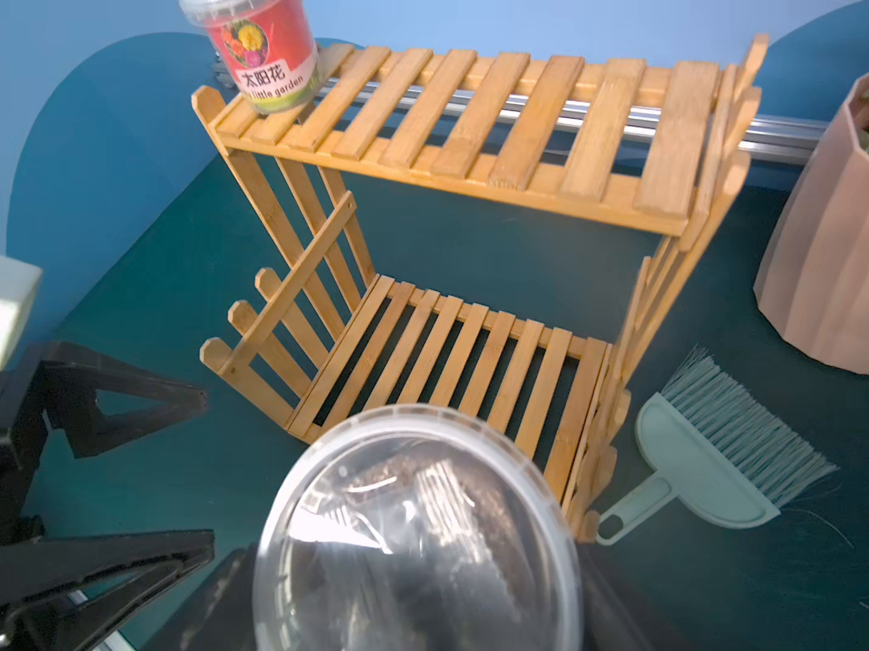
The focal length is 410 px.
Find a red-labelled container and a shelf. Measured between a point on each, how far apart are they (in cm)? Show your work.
Red-labelled container: pixel (267, 56), depth ≈ 23.4 cm
Shelf: pixel (477, 127), depth ≈ 21.9 cm
Gap across the image ≈ 12.6 cm
Depth gap = 23.4 - 21.9 = 1.5 cm
Distance = √(gap across the image² + depth gap²) = √(12.6² + 1.5²) = 12.7 cm
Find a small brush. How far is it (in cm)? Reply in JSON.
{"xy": [725, 453], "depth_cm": 37.0}
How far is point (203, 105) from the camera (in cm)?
26.3
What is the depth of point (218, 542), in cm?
41.6
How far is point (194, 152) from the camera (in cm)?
77.1
